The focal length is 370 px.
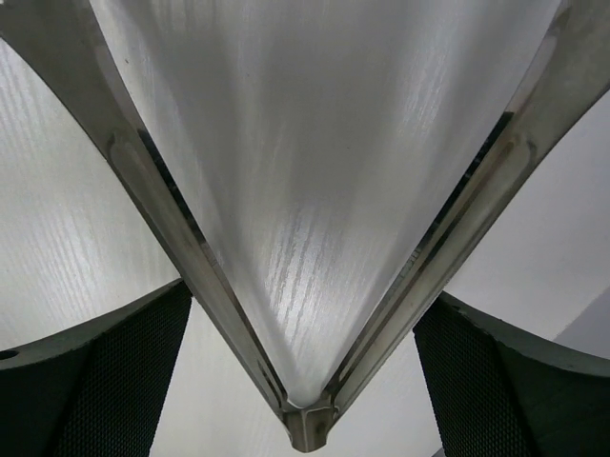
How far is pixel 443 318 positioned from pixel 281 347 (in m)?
0.088

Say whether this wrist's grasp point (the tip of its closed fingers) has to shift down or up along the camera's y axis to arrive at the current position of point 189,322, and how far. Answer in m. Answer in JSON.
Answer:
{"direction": "down", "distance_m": 0.019}

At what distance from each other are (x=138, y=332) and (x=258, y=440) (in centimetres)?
18.4

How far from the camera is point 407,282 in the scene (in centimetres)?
13.9

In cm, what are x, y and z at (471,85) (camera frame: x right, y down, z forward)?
(4.3, -3.8, 9.7)

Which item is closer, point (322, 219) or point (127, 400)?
point (127, 400)

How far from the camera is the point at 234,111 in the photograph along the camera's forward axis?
0.101m

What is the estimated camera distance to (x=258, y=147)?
0.108m

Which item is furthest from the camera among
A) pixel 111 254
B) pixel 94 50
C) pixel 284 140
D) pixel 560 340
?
pixel 560 340

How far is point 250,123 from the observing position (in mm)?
103

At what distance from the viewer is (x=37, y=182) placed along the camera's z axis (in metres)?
0.116

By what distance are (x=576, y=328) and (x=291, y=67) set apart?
16.8cm

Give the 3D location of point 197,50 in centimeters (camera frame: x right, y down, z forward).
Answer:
(-2.6, -4.4, 9.1)

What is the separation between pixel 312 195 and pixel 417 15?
0.185 ft

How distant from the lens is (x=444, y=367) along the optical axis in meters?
0.109

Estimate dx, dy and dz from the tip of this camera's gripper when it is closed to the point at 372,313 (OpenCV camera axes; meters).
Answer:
(0.032, 0.015, 0.009)

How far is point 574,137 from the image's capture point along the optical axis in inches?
4.17

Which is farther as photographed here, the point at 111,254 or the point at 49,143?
the point at 111,254

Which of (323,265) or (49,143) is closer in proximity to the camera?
(49,143)

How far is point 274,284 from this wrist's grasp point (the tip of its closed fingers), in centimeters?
0.9

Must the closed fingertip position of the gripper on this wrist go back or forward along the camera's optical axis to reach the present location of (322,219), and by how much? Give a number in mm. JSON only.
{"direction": "back", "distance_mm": 24}

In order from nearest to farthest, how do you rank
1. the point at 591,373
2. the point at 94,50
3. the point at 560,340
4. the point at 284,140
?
the point at 591,373 → the point at 94,50 → the point at 284,140 → the point at 560,340

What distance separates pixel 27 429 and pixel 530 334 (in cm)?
10.6

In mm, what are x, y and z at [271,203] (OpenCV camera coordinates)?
(-11, -9, 121)

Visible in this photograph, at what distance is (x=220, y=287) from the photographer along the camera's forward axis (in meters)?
0.136

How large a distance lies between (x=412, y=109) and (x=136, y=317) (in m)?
0.093

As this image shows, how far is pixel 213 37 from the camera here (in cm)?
8.9
